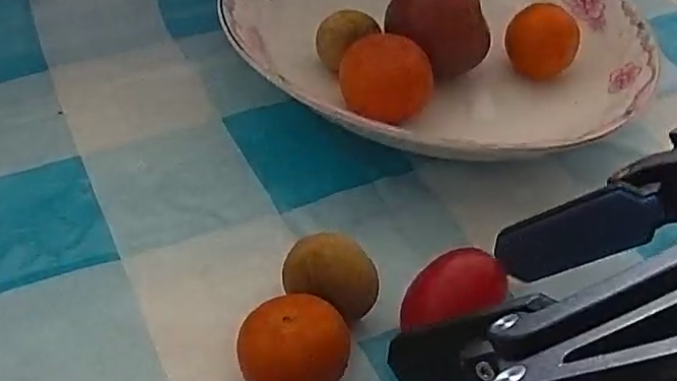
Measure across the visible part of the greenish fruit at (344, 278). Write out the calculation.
Real span ~ 2.9 cm
Opposite edges: (289, 250), (378, 295)
Apparent span = sqrt((378 - 289)**2 + (295 - 250)**2) = 100 px
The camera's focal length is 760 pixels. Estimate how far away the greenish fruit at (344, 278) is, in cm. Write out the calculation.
Distance = focal length * real span / apparent span = 760 * 2.9 / 100 = 22.0 cm
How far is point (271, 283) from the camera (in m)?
0.233
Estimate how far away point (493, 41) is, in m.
0.303
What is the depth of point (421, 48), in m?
0.267
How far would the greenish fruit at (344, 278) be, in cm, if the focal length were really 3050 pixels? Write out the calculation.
Distance = focal length * real span / apparent span = 3050 * 2.9 / 100 = 88.5 cm
